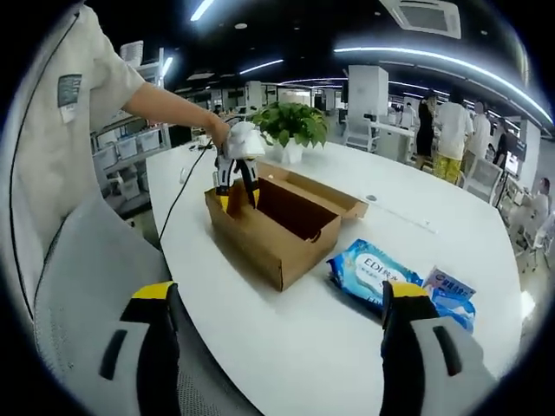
What's the z-distance of pixel (316, 103) from the camera?
=> Approx. 5.48 m.
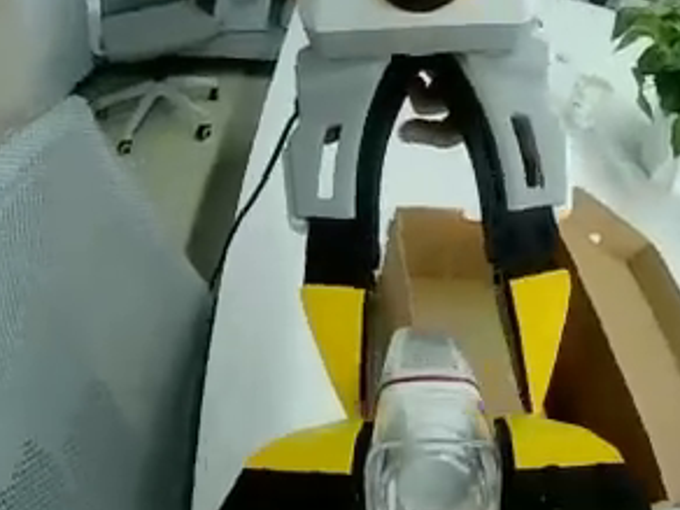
What's the z-distance of pixel (213, 133) from the camera?
=> Approx. 2.03 m.
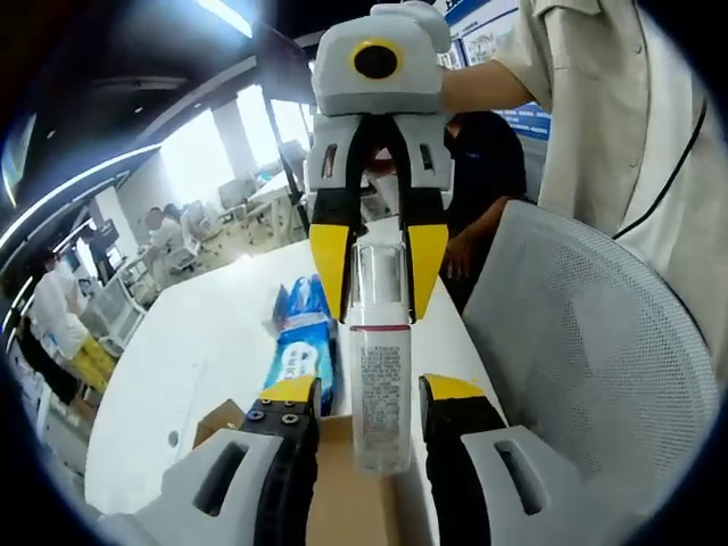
What's the z-distance of pixel (251, 333) from the camera?
=> Approx. 0.49 m.
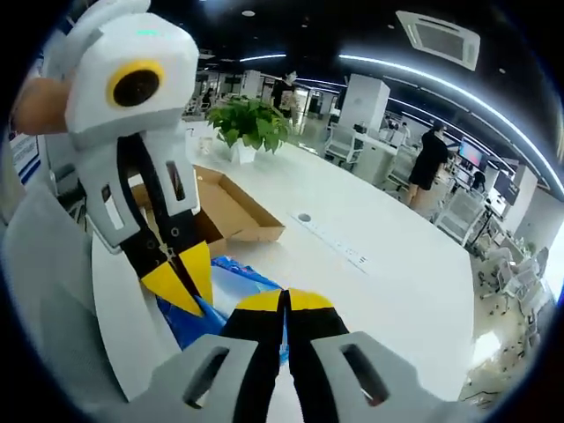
What's the z-distance of pixel (247, 262) from the camera?
=> Approx. 0.38 m.
